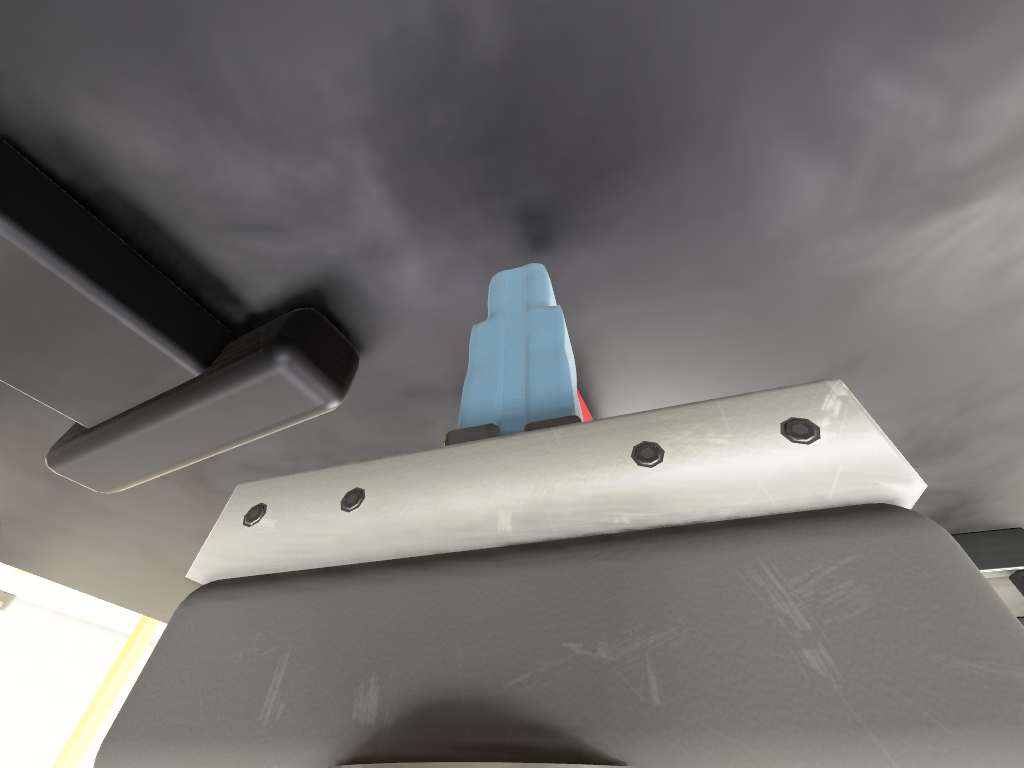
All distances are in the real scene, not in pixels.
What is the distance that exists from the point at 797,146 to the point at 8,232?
26.6 centimetres

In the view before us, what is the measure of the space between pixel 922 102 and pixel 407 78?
0.539ft

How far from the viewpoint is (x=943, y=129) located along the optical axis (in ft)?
0.451

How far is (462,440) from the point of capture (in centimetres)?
8.8

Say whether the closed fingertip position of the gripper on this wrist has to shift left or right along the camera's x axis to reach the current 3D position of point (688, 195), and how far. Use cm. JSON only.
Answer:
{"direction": "right", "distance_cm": 6.1}

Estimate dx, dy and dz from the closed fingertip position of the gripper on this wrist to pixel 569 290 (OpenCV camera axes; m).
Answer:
(0.021, -0.007, 0.031)

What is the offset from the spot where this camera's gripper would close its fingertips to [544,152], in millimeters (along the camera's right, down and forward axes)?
(7, -47, -7)

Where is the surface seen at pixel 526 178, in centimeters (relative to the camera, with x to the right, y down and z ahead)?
(0.5, -7.4, 15.0)

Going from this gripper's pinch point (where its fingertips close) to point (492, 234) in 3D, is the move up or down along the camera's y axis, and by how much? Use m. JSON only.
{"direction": "up", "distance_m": 0.026}

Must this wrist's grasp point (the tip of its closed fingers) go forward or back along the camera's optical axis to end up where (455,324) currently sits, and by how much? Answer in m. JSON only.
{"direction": "forward", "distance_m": 0.044}

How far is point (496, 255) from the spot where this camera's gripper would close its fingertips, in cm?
3.0

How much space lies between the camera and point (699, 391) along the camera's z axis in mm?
223

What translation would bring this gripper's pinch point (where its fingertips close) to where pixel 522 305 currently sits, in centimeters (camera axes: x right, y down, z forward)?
(-0.1, 1.0, -2.5)

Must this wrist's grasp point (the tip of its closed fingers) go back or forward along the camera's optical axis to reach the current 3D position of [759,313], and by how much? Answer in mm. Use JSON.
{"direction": "forward", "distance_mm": 38}

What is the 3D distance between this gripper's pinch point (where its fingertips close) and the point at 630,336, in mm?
72

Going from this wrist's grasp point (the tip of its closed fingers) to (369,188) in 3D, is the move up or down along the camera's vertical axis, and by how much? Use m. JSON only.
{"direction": "up", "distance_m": 0.038}

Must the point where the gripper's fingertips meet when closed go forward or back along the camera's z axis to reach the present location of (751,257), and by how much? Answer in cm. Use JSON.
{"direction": "forward", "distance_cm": 1.9}

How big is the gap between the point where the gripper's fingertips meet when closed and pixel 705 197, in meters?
0.076

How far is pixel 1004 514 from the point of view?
0.308 m

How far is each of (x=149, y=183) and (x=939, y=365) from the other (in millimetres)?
360
